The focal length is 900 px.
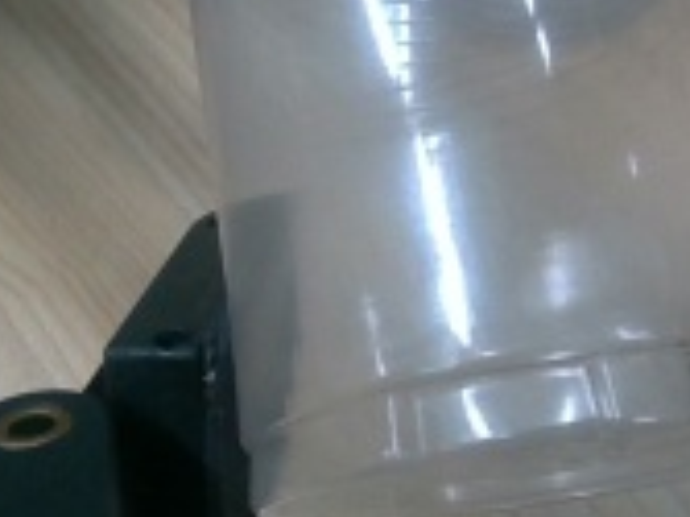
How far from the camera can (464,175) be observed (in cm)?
6.7

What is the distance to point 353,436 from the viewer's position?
66 millimetres

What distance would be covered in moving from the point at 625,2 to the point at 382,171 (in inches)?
0.92

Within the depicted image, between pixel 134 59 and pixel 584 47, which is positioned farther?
pixel 134 59

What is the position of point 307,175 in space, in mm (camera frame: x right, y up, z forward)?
(-3, 7, 71)

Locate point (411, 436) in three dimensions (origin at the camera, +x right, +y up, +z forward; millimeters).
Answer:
(5, -13, 64)

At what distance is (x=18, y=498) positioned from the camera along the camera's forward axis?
6.3 cm

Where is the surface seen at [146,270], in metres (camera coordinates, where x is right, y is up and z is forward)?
(-0.040, -0.002, 0.189)

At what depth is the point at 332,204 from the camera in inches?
2.75

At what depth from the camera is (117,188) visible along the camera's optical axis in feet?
0.654

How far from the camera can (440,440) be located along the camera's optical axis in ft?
0.207

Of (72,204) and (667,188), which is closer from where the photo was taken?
(667,188)

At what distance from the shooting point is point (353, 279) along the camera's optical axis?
6.8 cm

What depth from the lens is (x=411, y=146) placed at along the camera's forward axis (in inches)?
2.66

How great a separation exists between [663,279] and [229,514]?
4.0 centimetres

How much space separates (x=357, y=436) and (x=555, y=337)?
1.6cm

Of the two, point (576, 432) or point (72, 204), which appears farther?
point (72, 204)

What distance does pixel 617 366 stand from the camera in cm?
6.3
